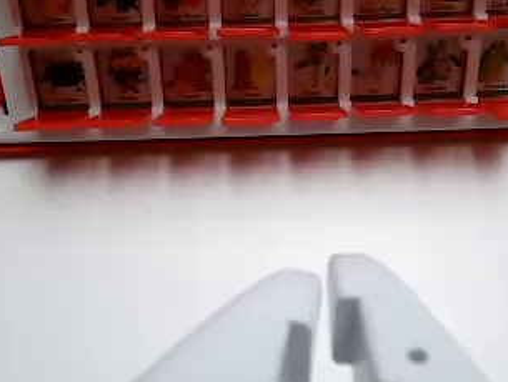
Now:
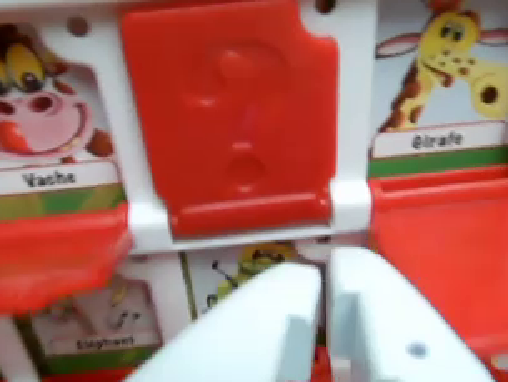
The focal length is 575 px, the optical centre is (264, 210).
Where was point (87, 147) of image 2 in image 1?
out of view
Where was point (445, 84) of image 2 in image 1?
out of view
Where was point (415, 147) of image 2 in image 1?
out of view
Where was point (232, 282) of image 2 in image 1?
out of view
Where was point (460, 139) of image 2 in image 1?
out of view
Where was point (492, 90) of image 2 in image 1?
out of view
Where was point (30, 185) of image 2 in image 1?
out of view
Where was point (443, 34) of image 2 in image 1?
out of view
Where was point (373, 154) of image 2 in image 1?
out of view
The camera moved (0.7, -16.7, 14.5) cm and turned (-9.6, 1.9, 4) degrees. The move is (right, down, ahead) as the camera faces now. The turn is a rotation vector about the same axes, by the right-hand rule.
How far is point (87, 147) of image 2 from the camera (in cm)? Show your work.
Same point in image 1: out of view, so can't triangulate
Depth: about 8.8 cm
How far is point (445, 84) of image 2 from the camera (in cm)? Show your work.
Same point in image 1: out of view, so can't triangulate
Depth: about 8.6 cm
